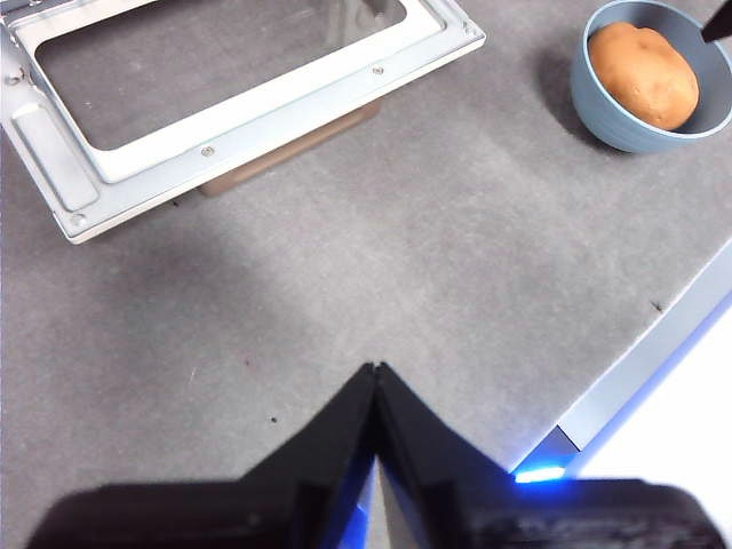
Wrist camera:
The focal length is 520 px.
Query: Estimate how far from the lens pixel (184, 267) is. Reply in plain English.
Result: About 31.8 centimeters from the camera.
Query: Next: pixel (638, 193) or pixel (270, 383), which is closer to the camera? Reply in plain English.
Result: It's pixel (270, 383).
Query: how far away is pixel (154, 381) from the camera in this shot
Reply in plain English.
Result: That's 29.2 centimeters.
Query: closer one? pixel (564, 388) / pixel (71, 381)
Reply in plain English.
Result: Pixel (71, 381) is nearer the lens.
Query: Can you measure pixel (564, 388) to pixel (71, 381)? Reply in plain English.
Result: 29.1 centimeters or so.
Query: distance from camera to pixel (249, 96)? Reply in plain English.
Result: Depth: 31.2 centimeters.
